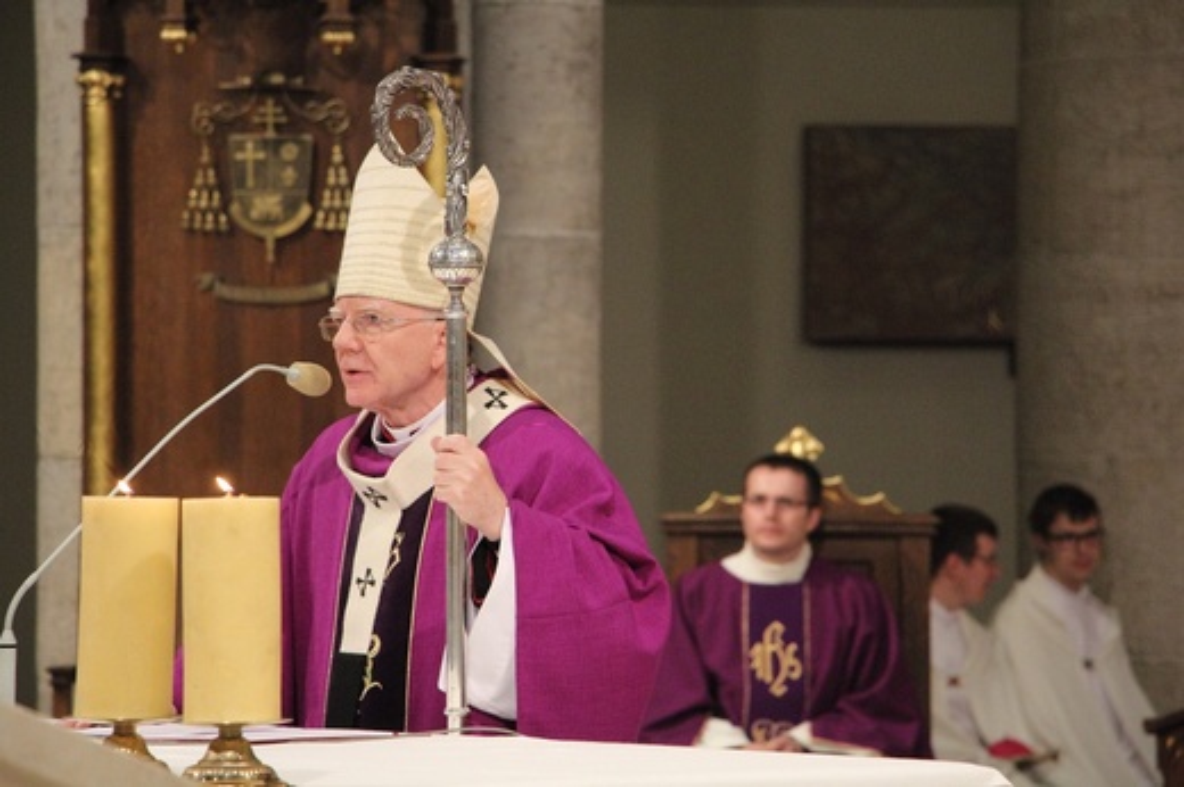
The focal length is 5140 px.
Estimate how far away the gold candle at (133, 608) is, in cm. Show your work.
Edges: (129, 496), (123, 720)
Physical span across the line of sight ≈ 25.0 cm
Apparent span = √((129 − 123)² + (720 − 496)²) = 224 px
Distance = focal length × physical span ÷ apparent span = 5140 × 25.0 ÷ 224 = 573.7 cm
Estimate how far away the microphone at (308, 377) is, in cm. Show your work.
Edges: (285, 379), (332, 379)
Physical span across the line of sight ≈ 6.7 cm
Apparent span = 332 − 285 = 47 px
Distance = focal length × physical span ÷ apparent span = 5140 × 6.7 ÷ 47 = 732.7 cm
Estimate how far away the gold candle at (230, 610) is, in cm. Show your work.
Edges: (230, 496), (230, 724)
Physical span across the line of sight ≈ 24.5 cm
Apparent span = 724 − 496 = 228 px
Distance = focal length × physical span ÷ apparent span = 5140 × 24.5 ÷ 228 = 552.3 cm
